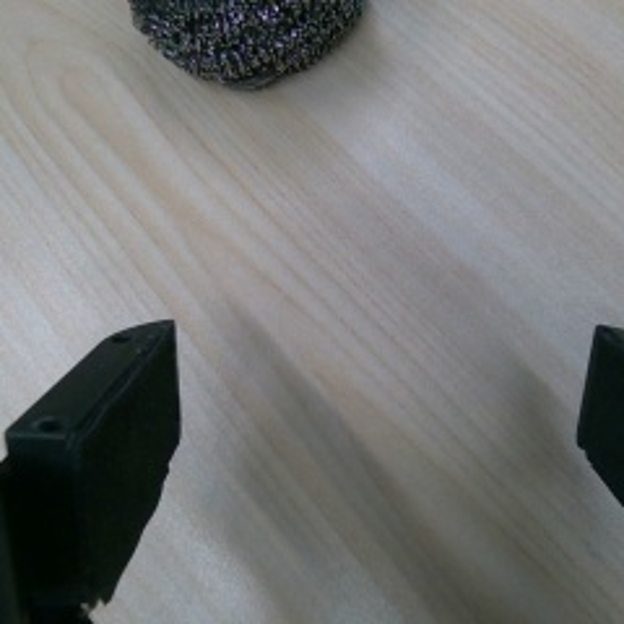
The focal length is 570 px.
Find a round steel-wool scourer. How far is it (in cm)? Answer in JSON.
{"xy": [237, 42], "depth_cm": 12.0}
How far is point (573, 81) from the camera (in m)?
0.130
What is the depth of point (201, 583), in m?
0.115
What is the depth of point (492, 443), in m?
0.116
